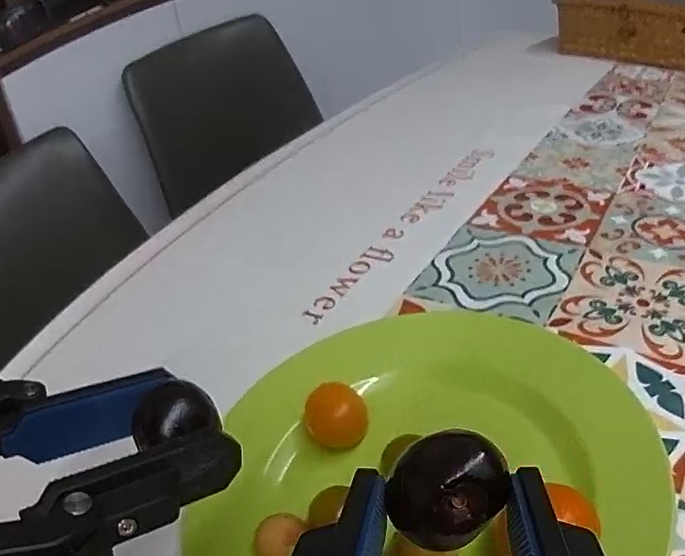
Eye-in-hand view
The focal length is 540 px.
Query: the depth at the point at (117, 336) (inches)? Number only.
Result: 15.9
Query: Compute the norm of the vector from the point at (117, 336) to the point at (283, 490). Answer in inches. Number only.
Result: 9.0
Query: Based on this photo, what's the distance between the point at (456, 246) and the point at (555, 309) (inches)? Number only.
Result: 4.0
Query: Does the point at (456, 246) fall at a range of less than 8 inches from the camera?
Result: No
